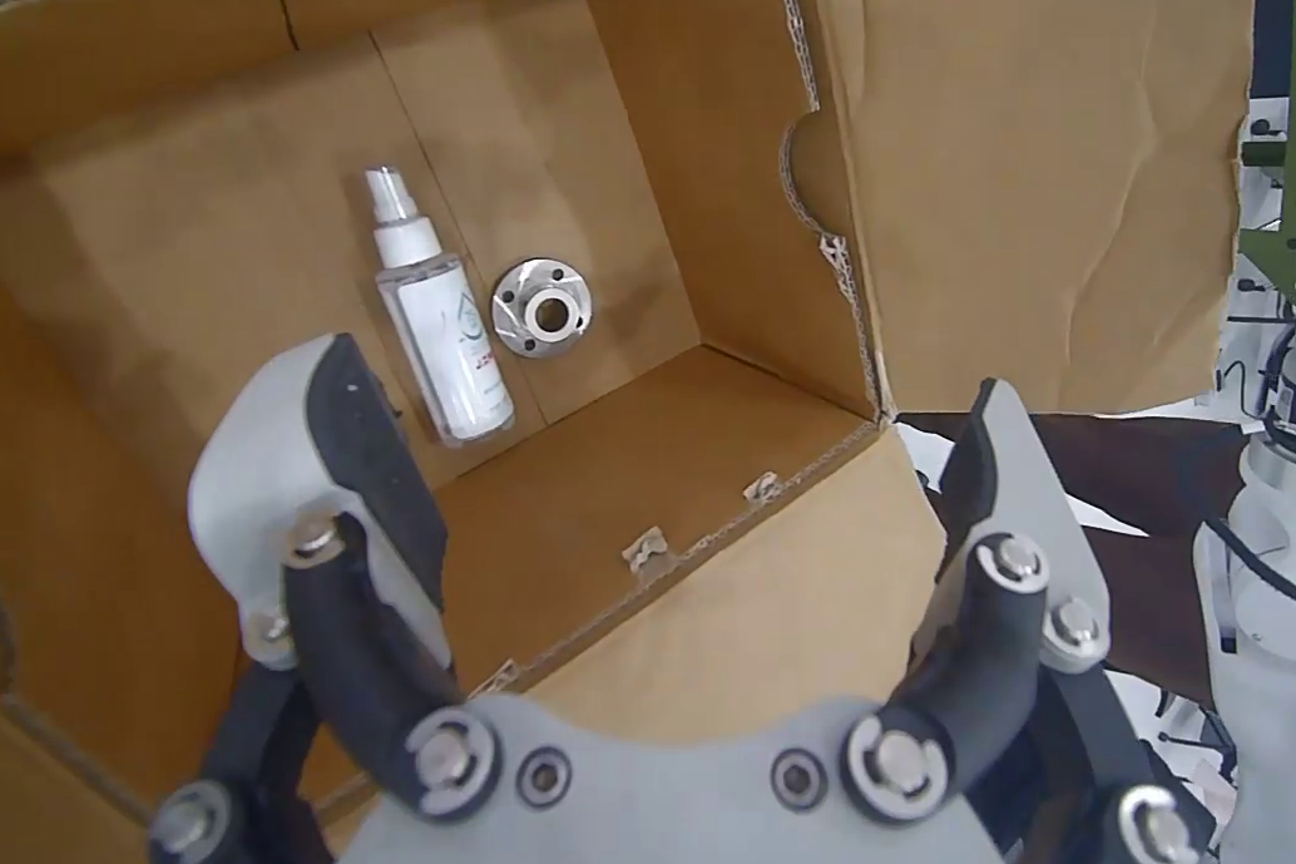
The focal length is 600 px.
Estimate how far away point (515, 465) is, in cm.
29.1
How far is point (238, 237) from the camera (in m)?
0.228
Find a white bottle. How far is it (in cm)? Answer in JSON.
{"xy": [423, 282], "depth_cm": 24.3}
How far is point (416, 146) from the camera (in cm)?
25.0
